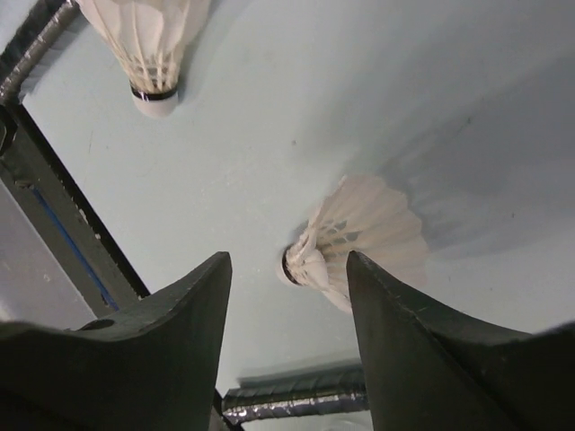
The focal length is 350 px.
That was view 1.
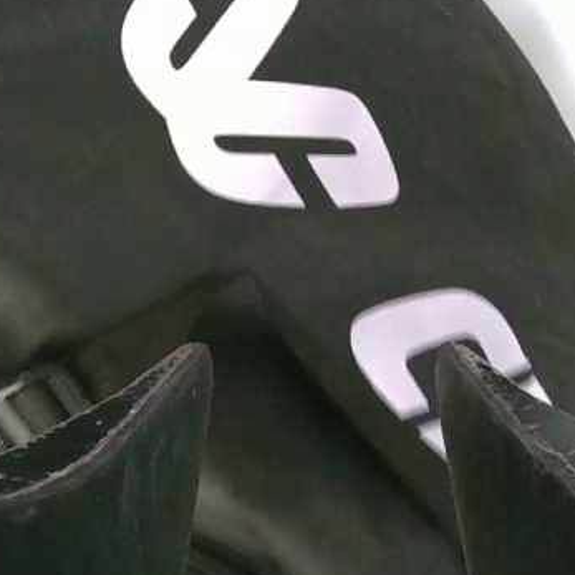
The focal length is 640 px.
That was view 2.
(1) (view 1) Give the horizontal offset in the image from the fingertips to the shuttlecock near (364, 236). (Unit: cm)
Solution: 3.6 centimeters right, roughly.
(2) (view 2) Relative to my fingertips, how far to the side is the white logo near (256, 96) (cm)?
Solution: Around 2.1 centimeters left.
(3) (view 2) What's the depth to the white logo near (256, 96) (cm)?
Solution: Maybe 21.2 centimeters.
